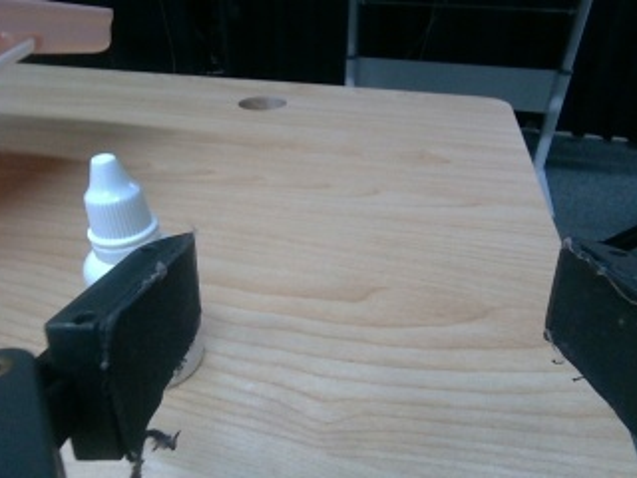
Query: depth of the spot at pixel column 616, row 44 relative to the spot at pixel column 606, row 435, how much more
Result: About 1370 millimetres.
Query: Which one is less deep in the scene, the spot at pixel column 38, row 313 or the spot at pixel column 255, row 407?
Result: The spot at pixel column 255, row 407.
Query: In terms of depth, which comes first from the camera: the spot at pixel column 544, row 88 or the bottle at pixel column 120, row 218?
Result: The bottle at pixel column 120, row 218.
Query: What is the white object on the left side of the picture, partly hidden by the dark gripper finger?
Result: A small bottle with a pointed cap
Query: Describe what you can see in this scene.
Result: A light wooden table with a round hole near its far edge fills most of the view, and a small white bottle with a pointed cap stands on the left. Two dark gripper fingers reach in from the left and right sides. Behind the table are a pale metal frame, dark curtain-like material and a grey floor.
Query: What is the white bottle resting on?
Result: The white bottle is on the wooden table.
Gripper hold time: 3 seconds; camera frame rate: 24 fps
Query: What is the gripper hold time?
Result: The gripper hold time is 3 seconds.
